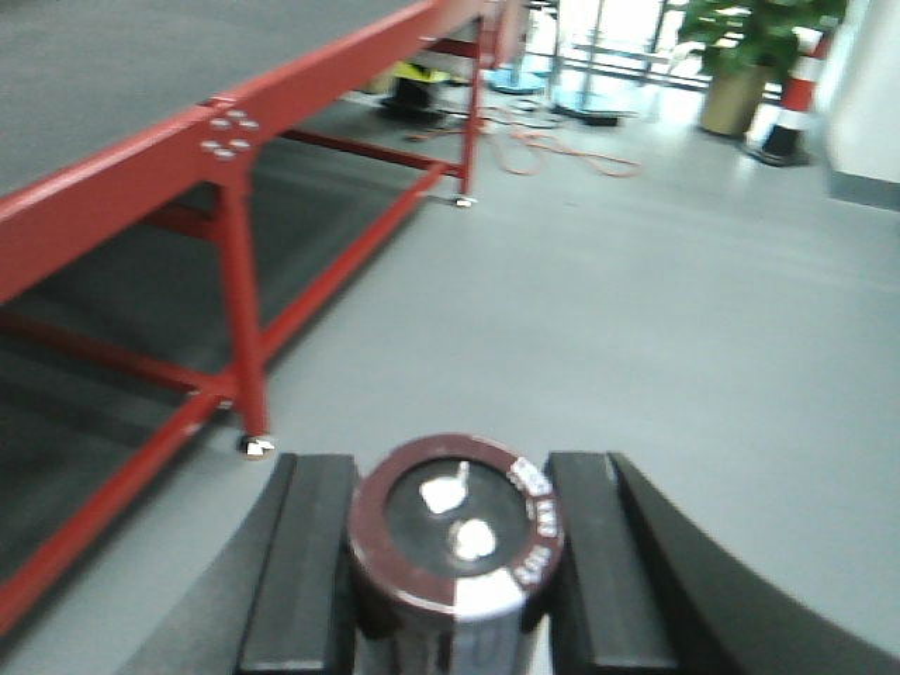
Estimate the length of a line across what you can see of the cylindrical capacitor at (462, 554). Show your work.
Physical size ≈ 2.9 cm
Endpoints: (352, 554), (560, 554)
Size in the image = 560 − 352 = 208 px
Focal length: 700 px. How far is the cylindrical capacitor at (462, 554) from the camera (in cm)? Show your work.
Distance from the camera = focal length × physical size / size in the image = 700 × 2.9 / 208 = 9.8 cm
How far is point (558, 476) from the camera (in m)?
0.11
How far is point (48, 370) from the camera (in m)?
1.73
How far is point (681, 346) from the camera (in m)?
1.87
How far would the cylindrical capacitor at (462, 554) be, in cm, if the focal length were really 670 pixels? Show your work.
Distance from the camera = focal length × physical size / size in the image = 670 × 2.9 / 208 = 9.3 cm
